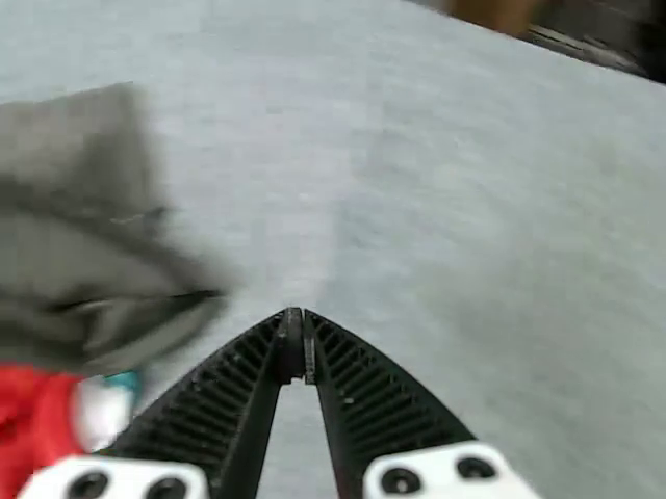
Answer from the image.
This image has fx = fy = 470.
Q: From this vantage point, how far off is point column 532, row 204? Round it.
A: Depth: 0.29 m.
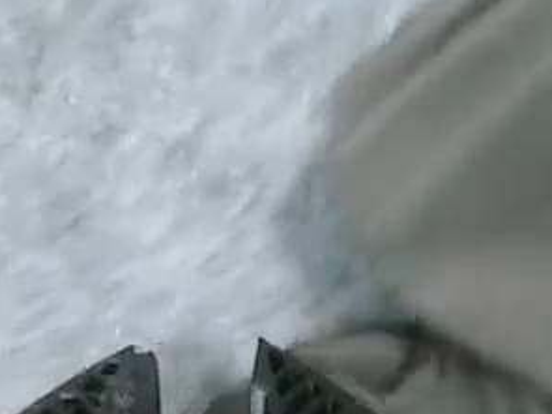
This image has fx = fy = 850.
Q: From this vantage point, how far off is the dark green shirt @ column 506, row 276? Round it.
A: Depth: 0.14 m.
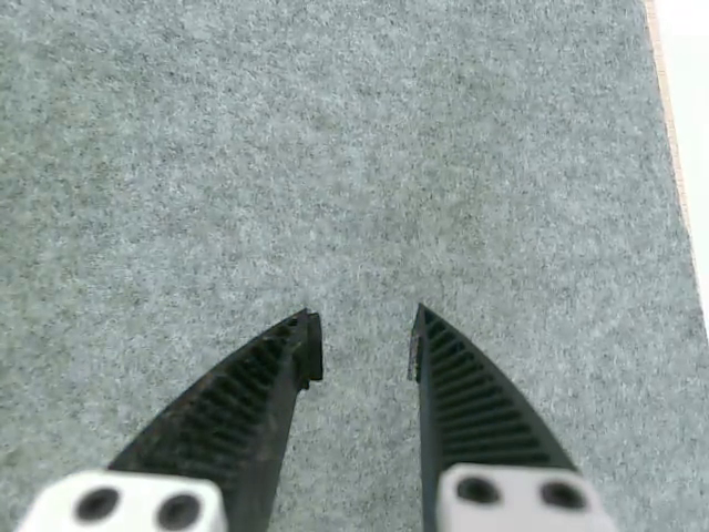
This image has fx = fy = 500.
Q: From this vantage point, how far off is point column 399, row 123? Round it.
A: Depth: 0.26 m.
